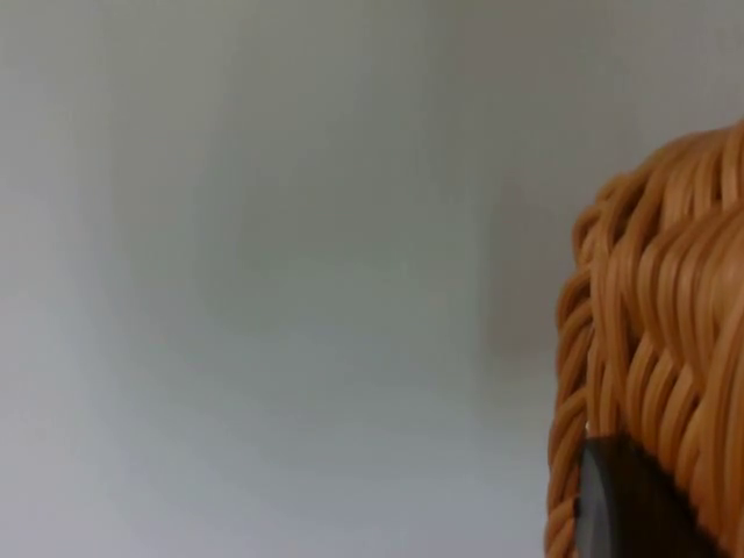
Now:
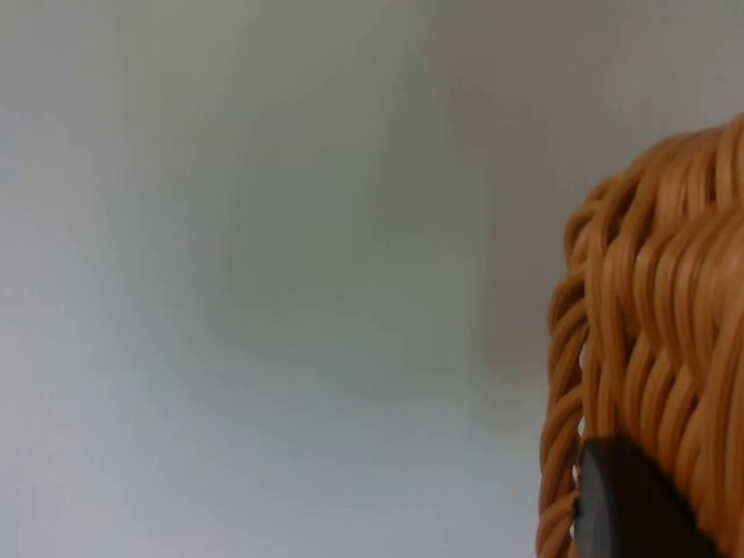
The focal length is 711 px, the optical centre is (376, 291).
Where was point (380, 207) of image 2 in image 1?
[302, 176]
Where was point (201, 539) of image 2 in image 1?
[159, 533]
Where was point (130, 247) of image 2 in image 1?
[31, 249]
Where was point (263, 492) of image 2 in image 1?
[217, 480]
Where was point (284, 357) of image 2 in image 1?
[219, 343]
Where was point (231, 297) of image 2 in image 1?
[151, 288]
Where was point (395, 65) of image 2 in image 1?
[296, 23]
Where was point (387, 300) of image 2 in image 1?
[324, 272]
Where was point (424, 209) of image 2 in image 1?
[352, 173]
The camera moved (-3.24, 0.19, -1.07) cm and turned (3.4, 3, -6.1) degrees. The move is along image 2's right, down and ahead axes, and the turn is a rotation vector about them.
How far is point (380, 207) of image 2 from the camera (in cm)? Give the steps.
In image 1: (302, 176)
Lens distortion: small
Without the rotation = (302, 176) rotated by (-3.4, -3, 6.1) degrees = (275, 209)
Shift in x = 275 - 380 = -105 px
Pixels from centre = 275 - 376 = -101 px
Depth = (focal length * move right - pixels from centre * move ahead) / shift = (711 * (-3.24) - (-101) * (-1.07)) / (-105) = (-2303.64 - 108.07) / (-105) = -2411.71 / (-105) = 23.0 cm
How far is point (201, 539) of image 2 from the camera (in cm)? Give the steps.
In image 1: (159, 533)
Lens distortion: small
Without the rotation = (159, 533) rotated by (-3.4, -3, 6.1) degrees = (84, 558)
Shift in x = 84 - 201 = -117 px
Pixels from centre = 84 - 376 = -292 px
Depth = (focal length * move right - pixels from centre * move ahead) / shift = (711 * (-3.24) - (-292) * (-1.07)) / (-117) = (-2303.64 - 312.44) / (-117) = -2616.08 / (-117) = 22.4 cm
